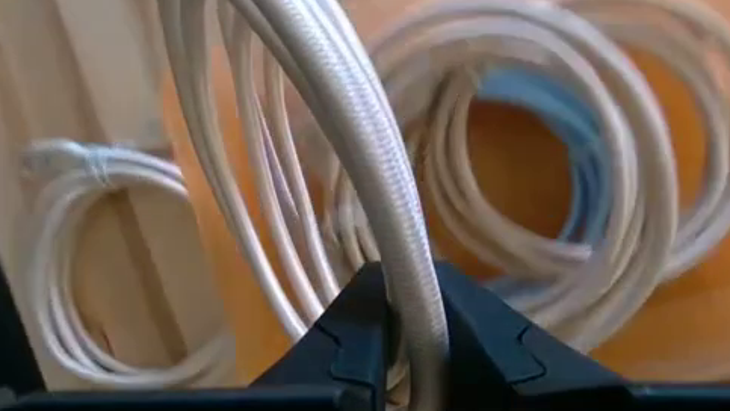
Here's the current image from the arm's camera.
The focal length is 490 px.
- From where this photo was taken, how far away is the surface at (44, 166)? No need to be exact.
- Close to 0.30 m.
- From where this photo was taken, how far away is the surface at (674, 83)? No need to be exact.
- Close to 0.20 m.
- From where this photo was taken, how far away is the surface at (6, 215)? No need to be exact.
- Close to 0.31 m.
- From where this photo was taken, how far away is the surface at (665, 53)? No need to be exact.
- Close to 0.19 m.
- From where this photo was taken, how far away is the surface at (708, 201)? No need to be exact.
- Close to 0.19 m.
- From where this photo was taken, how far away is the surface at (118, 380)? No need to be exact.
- Close to 0.28 m.
